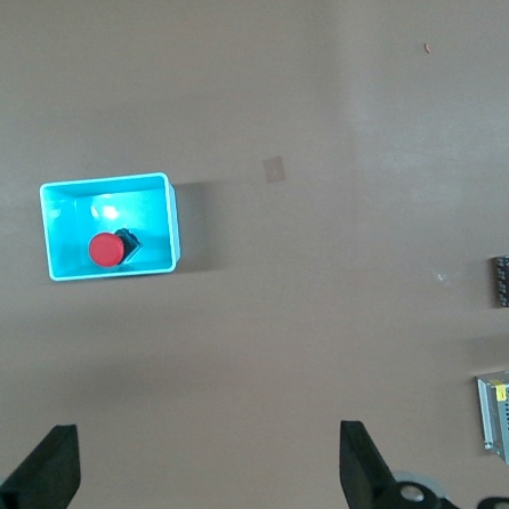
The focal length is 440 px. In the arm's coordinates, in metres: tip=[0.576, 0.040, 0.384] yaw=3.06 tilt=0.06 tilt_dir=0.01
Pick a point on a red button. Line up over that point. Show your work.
Red button: at (105, 247)
Spot straight below the gripper: (250, 286)
Error right in the image ≈ -0.154 m
Error up in the image ≈ 0.056 m
Image right, in the arm's axes = (cos(yaw), sin(yaw)) = (cos(3.06), sin(3.06)) = (-0.997, 0.082)
Image up, in the arm's axes = (-sin(yaw), cos(yaw)) = (-0.082, -0.997)
Move = error right × image right + error up × image up = -0.154 × (-0.997, 0.082) + 0.056 × (-0.082, -0.997) = (0.149, -0.068) m
New position = tip + move = (0.576, 0.040) + (0.149, -0.068) = (0.725, -0.028) m
Distance to move = √(0.149² + (-0.068)²) = 0.164 m
Lined up before the move (within 0.02 m)? 0.164 ≥ 0.02, so no
